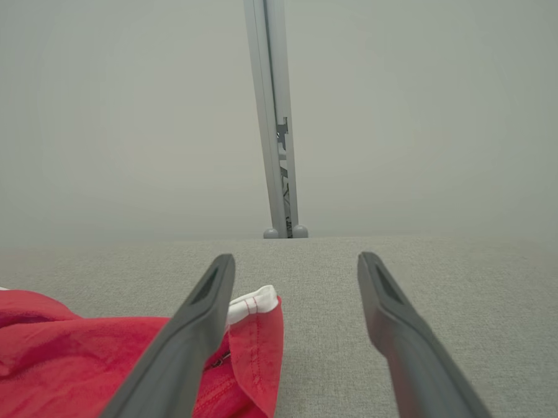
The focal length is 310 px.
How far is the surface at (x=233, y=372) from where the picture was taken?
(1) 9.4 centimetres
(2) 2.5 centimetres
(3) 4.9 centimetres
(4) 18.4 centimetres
4

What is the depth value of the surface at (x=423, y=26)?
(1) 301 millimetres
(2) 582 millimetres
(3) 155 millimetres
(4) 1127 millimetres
2

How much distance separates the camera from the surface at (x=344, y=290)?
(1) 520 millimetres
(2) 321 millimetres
2

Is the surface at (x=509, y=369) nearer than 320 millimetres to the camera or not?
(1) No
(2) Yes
2

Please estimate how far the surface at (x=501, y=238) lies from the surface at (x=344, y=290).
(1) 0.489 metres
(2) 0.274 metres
2

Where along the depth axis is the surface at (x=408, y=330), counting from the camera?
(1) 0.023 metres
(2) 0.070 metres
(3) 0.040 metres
2

